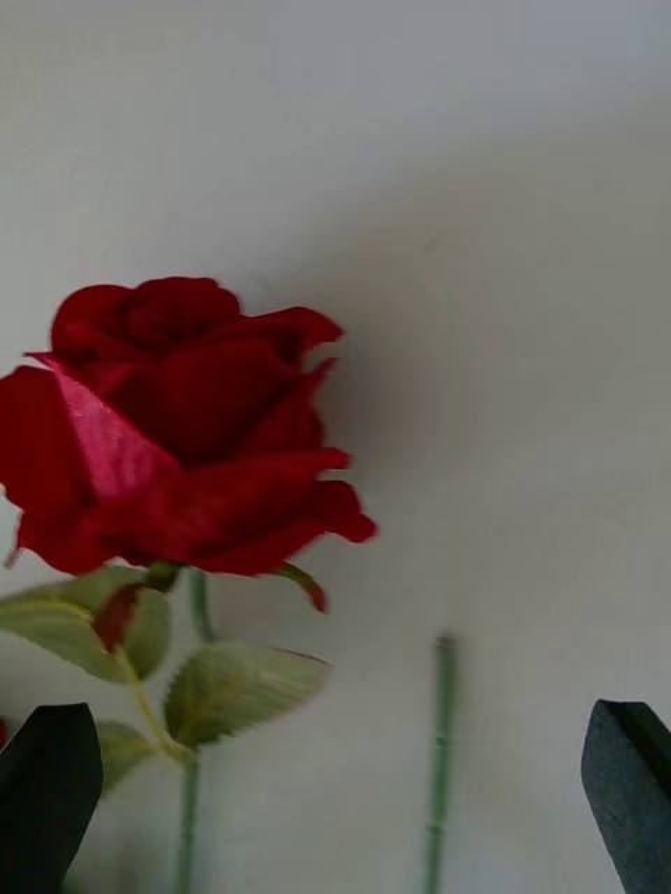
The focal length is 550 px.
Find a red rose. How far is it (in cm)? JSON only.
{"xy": [178, 421], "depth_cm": 11.0}
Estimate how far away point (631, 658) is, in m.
0.169
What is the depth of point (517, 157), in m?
0.146
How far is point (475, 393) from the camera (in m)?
0.159
